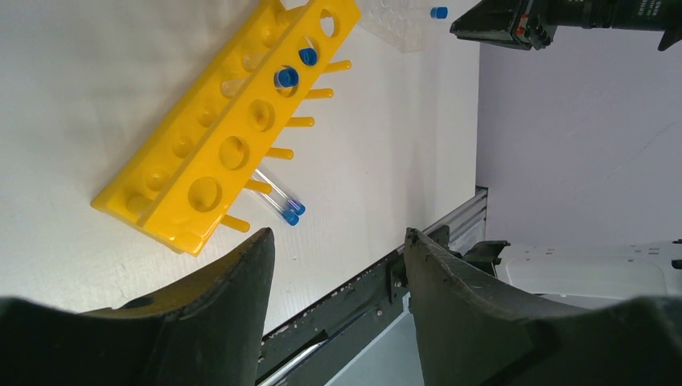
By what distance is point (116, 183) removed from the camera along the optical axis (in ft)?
0.799

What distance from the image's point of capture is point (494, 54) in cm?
71.4

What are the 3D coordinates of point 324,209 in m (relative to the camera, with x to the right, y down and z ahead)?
(-0.022, 0.018, 0.418)

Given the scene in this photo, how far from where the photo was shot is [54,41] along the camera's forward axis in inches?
8.40

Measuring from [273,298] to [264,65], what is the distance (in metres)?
0.250

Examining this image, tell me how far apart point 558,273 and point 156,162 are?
464 mm

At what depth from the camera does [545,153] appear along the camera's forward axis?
0.707m

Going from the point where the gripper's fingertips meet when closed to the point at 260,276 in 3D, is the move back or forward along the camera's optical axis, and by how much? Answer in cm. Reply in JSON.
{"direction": "back", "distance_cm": 3.2}

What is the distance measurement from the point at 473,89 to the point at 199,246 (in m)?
0.637

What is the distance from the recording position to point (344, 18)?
0.892 ft

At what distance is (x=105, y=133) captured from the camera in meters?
0.240

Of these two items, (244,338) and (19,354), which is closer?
(19,354)

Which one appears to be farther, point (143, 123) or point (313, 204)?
point (313, 204)

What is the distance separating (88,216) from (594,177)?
2.592 feet

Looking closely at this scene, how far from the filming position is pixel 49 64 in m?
0.213

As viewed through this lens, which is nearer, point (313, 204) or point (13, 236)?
point (13, 236)

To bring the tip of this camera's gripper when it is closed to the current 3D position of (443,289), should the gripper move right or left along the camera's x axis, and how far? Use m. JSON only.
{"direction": "right", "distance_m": 0.028}

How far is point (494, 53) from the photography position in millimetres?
713

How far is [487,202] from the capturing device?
0.822m

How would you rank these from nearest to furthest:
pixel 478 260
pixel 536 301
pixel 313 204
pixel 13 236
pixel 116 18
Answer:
1. pixel 536 301
2. pixel 13 236
3. pixel 116 18
4. pixel 313 204
5. pixel 478 260

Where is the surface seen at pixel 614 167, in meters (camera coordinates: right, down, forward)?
(0.505, -0.050, 0.637)

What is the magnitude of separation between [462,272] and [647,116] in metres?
0.709

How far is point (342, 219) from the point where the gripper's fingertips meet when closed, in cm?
29.5

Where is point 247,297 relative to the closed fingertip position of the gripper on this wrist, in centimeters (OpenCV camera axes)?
(-2.7, 1.3, -4.6)

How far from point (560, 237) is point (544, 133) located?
0.229 meters

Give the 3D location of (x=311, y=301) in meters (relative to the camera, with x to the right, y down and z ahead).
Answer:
(-0.038, 0.132, 0.424)

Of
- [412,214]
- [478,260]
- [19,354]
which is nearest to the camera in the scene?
[19,354]
